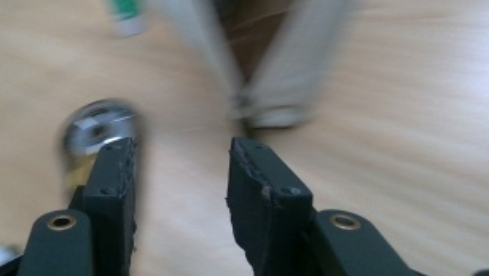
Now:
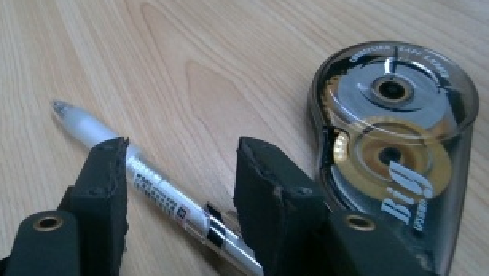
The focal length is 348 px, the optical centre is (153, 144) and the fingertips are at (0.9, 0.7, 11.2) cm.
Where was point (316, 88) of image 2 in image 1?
[62, 141]
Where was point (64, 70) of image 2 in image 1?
out of view
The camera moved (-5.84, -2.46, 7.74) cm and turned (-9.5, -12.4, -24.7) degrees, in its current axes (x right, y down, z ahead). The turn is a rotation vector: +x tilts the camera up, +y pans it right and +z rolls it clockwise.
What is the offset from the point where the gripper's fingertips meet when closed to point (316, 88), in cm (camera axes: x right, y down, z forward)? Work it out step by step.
Same point in image 1: (62, 141)
Lens distortion: small
With the camera's turn undone = (62, 141) rotated by (9.5, 12.4, 24.7) degrees = (158, 63)
Parallax in x = 158 - 316 = -158 px
Pixels from centre = 158 - 153 = 5 px
Depth = (focal length * move right - pixels from centre * move ahead) / parallax = (348 * (-5.84) - 5 * 7.74) / (-158) = (-2032.32 - 38.7) / (-158) = -2071.02 / (-158) = 13.1 cm
Right of the camera = (x - centre x) * depth / focal length = (316 - 153) * 13.1 / 348 = 6.1 cm
Down from the camera = (y - centre y) * depth / focal length = (88 - 144) * 13.1 / 348 = -2.1 cm
From the fingertips = (right, down, depth) - fingertips = (6.1, -2.1, 13.1) - (0.9, 0.7, 11.2) = (5.2, -2.8, 1.9) cm
Would the fingertips close on that exact spot? no
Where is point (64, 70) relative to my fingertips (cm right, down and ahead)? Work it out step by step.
Same point in image 1: out of view, so can't triangulate
Depth ~ 17.4 cm
Right of the camera = (x - centre x) * depth / focal length = (64 - 153) * 17.4 / 348 = -4.5 cm
Down from the camera = (y - centre y) * depth / focal length = (70 - 144) * 17.4 / 348 = -3.7 cm
From the fingertips = (right, down, depth) - fingertips = (-4.5, -3.7, 17.4) - (0.9, 0.7, 11.2) = (-5.4, -4.4, 6.2) cm
Would the fingertips close on that exact spot? no
